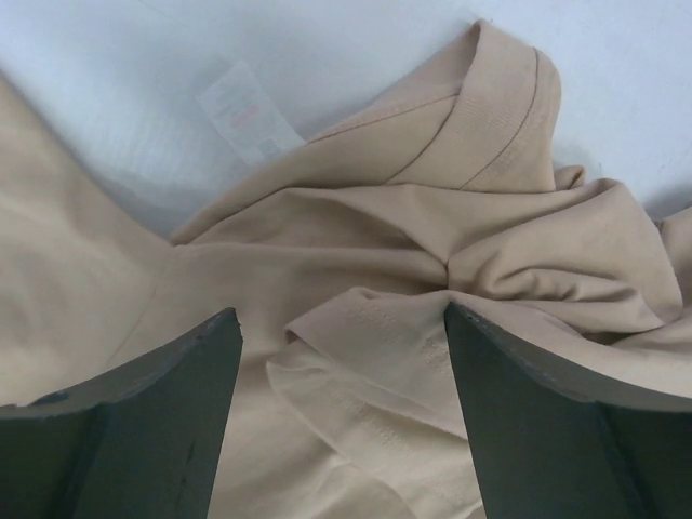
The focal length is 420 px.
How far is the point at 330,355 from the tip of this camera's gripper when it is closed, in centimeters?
1.5

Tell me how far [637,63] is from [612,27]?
2.0cm

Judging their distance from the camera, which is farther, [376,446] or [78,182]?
[376,446]

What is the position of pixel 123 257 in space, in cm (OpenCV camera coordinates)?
(-8.6, -0.3, 16.2)

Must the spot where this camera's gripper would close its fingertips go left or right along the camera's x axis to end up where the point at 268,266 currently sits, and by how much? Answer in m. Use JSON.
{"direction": "left", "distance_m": 0.027}

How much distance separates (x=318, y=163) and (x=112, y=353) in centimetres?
11.2

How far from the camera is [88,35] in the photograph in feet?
0.49

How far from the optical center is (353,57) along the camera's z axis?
16.6 cm

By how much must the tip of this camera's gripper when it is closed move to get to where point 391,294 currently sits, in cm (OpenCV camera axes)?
(1.8, -0.7, 0.3)

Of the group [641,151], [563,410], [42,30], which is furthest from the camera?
[641,151]

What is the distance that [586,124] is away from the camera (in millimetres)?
188

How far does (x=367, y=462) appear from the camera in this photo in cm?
18.4

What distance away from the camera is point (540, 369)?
0.09 metres

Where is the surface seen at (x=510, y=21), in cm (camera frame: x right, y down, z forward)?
(6.8, -10.1, 17.3)

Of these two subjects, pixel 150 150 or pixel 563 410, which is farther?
pixel 150 150

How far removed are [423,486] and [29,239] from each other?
204 mm

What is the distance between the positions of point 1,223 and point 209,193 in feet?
0.26

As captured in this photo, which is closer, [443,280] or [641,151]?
[443,280]

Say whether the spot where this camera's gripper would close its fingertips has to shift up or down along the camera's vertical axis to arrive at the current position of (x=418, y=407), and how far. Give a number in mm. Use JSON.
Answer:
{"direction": "down", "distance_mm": 38}

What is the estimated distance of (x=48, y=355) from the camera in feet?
0.55

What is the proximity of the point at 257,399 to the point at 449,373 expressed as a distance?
7.6 cm

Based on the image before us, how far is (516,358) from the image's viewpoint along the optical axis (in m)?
0.09

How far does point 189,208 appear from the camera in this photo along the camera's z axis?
6.61 inches

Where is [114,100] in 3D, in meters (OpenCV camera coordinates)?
(-0.087, -0.062, 0.156)

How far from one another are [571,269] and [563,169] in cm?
4.5

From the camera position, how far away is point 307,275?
15.4 centimetres

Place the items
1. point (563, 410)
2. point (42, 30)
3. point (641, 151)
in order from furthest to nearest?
point (641, 151)
point (42, 30)
point (563, 410)
